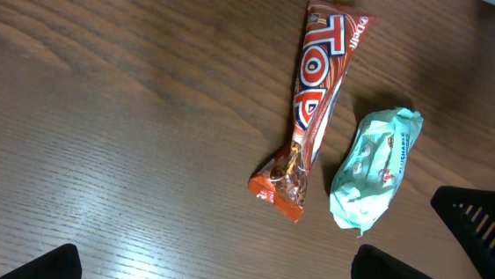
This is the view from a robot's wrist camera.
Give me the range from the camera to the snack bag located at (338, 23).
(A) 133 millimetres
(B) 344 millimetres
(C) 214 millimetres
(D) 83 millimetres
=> (C) 214 millimetres
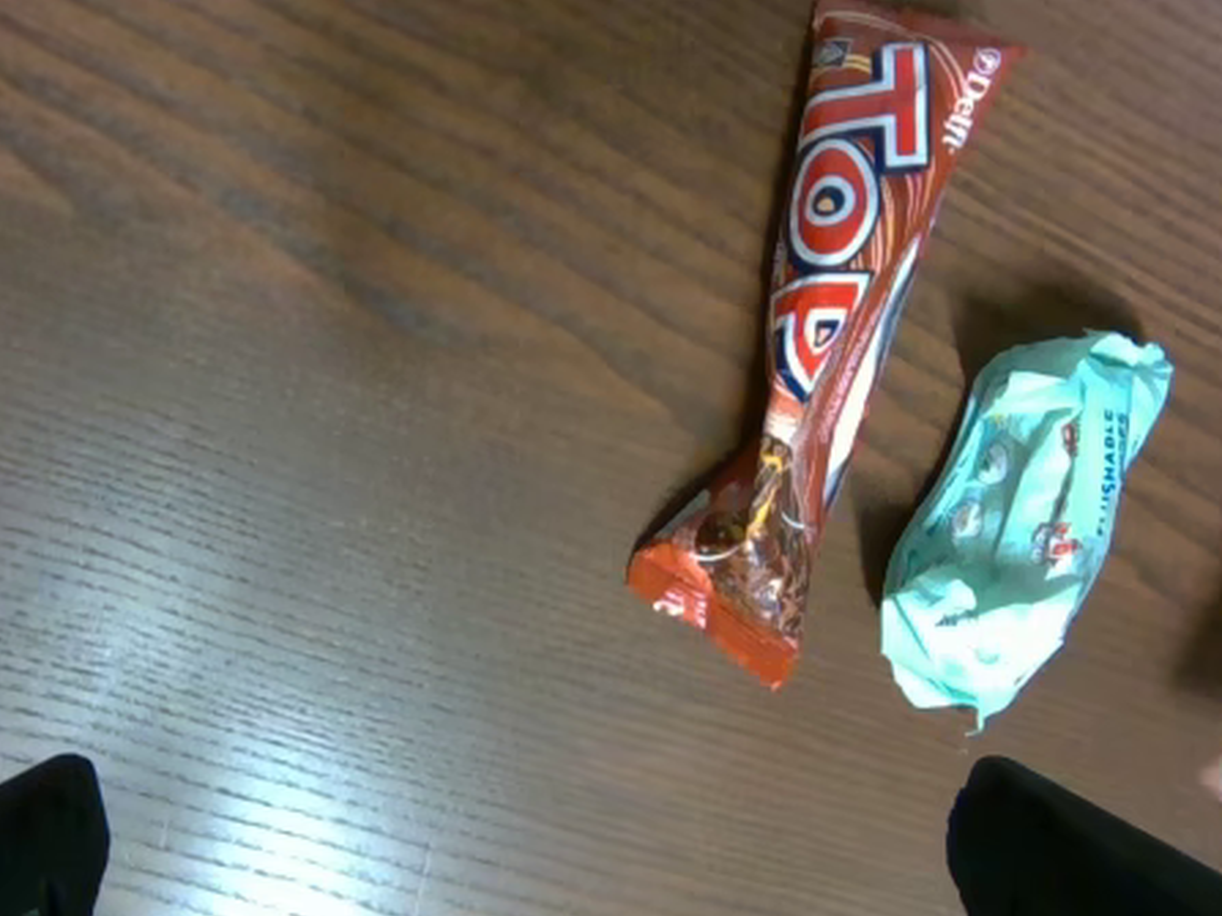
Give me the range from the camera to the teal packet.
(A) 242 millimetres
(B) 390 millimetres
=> (A) 242 millimetres
